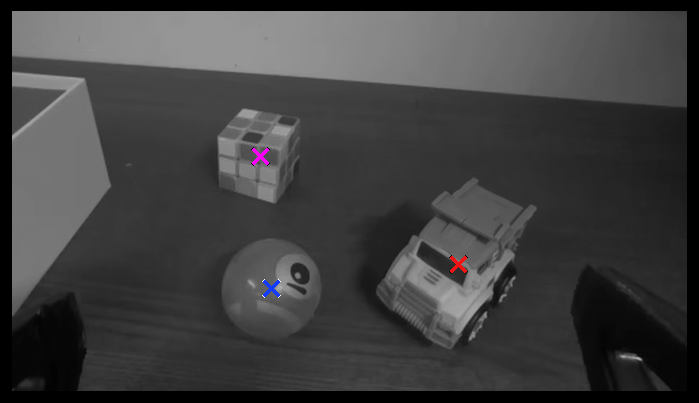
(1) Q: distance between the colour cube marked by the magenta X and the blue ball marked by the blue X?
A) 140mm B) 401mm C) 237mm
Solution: A)
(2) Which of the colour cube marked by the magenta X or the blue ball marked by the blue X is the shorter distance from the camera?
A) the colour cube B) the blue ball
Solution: B)
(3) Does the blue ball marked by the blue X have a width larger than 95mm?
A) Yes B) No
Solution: B)
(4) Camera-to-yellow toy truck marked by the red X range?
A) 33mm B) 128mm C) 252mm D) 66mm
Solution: C)
